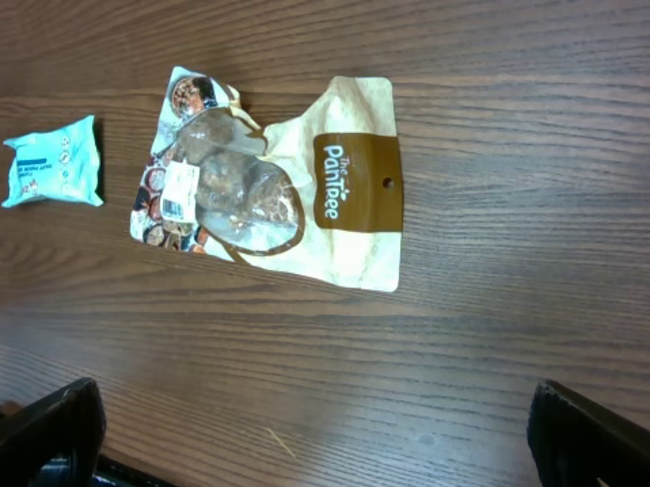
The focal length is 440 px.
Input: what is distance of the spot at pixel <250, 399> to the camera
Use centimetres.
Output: I'd say 37.7 cm.
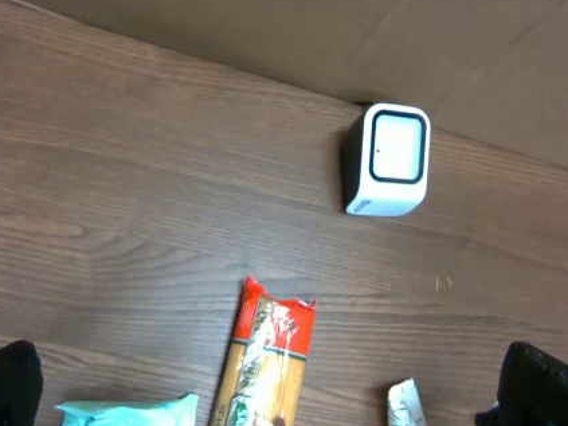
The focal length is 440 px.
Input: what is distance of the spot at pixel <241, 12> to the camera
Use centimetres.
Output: I'd say 49.5 cm.
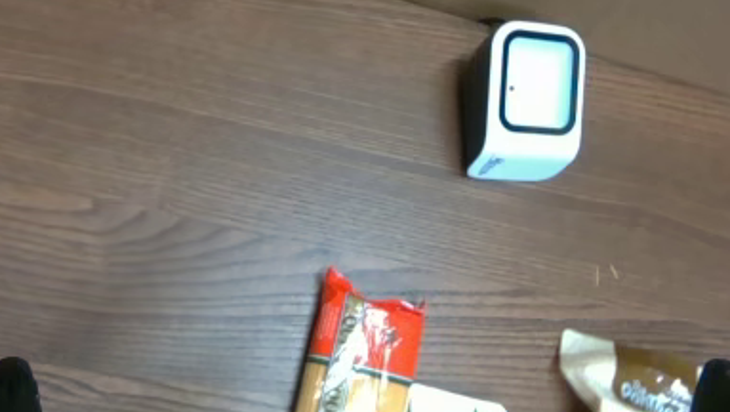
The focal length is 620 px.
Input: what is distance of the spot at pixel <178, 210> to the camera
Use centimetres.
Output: I'd say 48.9 cm.
